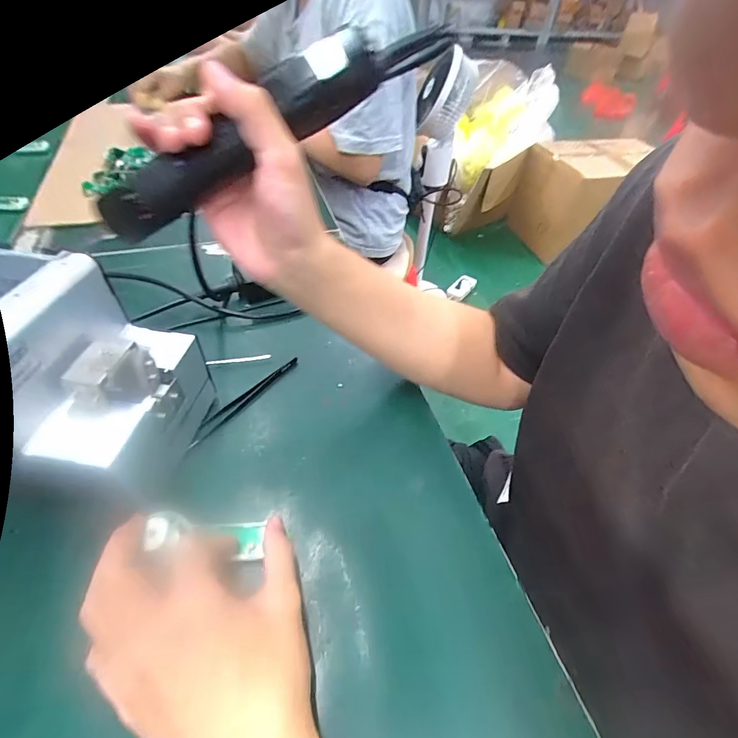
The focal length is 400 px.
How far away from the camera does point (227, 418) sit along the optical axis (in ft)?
1.192

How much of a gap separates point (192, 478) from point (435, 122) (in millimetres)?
1173

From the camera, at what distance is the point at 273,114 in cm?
22.5

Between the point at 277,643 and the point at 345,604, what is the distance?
6.0 centimetres

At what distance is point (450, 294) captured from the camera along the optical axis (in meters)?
1.704

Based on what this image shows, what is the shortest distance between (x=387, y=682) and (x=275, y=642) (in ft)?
0.261

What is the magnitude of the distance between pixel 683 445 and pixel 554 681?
0.537 ft

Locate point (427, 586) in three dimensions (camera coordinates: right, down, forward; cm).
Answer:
(4.1, 15.3, 27.9)

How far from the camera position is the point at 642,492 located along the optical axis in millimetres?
247

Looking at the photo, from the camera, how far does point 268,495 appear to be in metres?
0.318

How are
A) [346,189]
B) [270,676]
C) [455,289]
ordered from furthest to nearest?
1. [455,289]
2. [346,189]
3. [270,676]

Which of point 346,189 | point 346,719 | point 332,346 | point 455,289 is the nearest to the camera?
point 346,719

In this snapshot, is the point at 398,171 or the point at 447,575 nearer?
the point at 447,575

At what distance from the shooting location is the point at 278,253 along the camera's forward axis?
0.266 m

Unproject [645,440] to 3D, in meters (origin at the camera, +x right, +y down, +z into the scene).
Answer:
(0.168, 0.044, 0.242)

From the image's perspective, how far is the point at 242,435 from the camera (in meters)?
0.354

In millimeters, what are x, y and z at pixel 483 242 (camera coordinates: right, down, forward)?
(549, -608, 1913)

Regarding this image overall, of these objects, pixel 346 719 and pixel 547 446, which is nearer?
pixel 346 719

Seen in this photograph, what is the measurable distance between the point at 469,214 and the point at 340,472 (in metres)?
1.834

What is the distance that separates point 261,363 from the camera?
0.414 meters

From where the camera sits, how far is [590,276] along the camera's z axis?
0.260m

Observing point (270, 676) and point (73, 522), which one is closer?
point (270, 676)

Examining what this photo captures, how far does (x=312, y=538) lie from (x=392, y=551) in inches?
2.35
